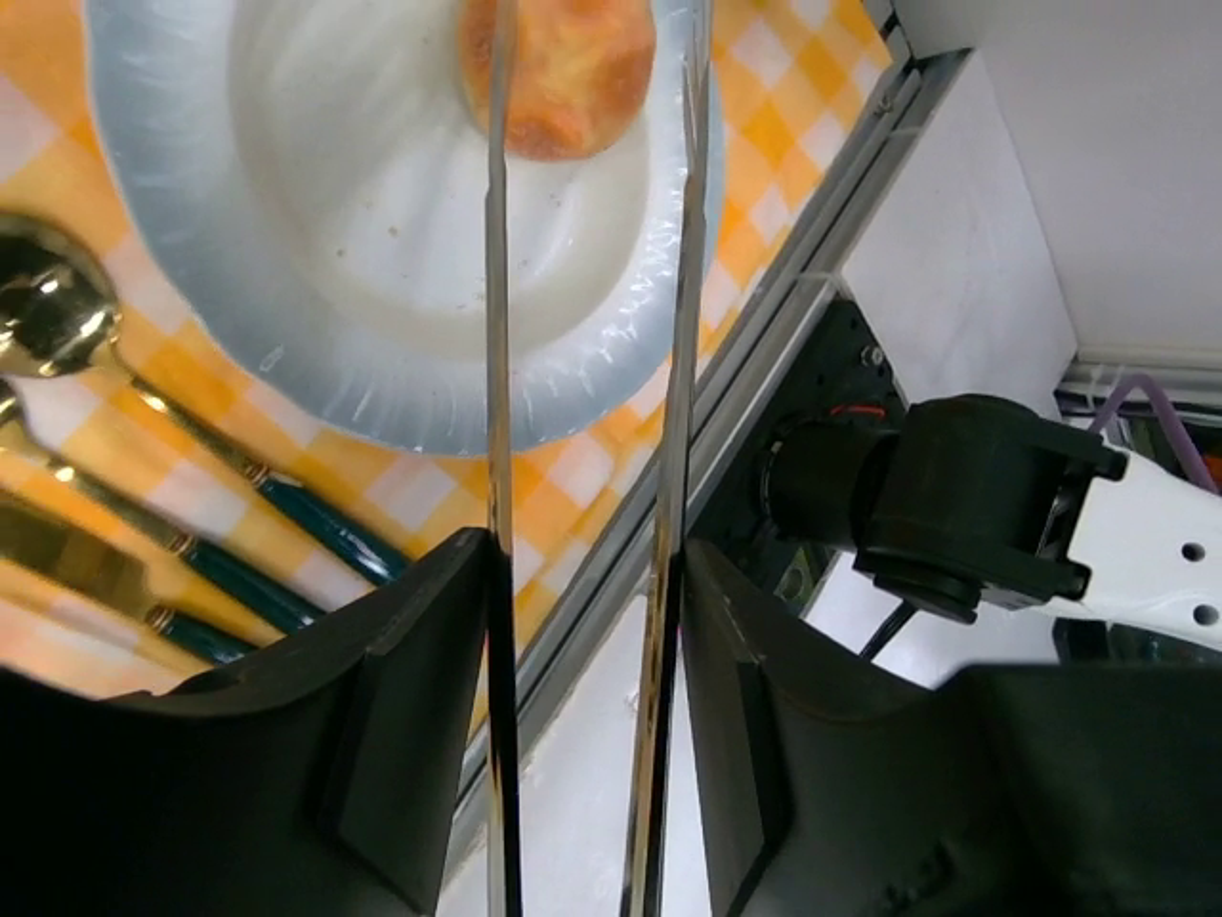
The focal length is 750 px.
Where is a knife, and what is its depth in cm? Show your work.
Position in the image: (41, 543)
Opposite edges: (108, 607), (133, 558)
Apparent span = √((133 - 108)² + (607 - 558)²) = 55 px
Real span ≈ 1.5 cm
Distance = focal length · real span / apparent span = 750 · 1.5 / 55 = 20.5 cm
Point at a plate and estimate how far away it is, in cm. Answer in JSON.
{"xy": [294, 144], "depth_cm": 22.4}
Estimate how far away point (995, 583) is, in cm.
27.3
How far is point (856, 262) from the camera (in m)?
0.406
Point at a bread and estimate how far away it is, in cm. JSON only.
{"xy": [579, 86], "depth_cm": 23.8}
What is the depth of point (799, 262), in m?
0.380
